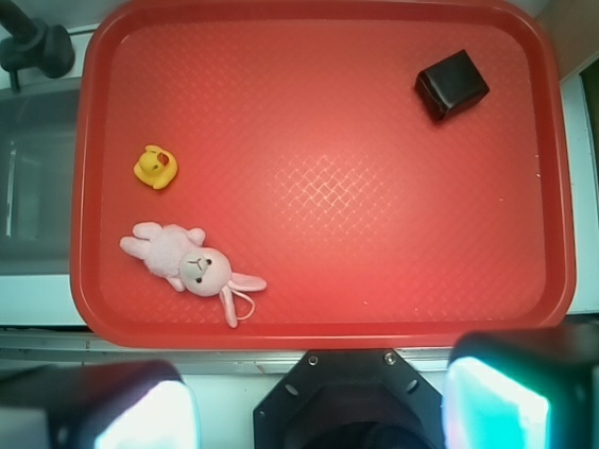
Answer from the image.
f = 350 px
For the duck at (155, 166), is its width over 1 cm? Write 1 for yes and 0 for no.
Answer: 1
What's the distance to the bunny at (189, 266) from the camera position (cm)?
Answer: Estimated at 25.1 cm.
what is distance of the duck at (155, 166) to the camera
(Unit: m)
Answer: I'd estimate 0.268 m.
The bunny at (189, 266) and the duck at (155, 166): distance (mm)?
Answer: My estimate is 87 mm.
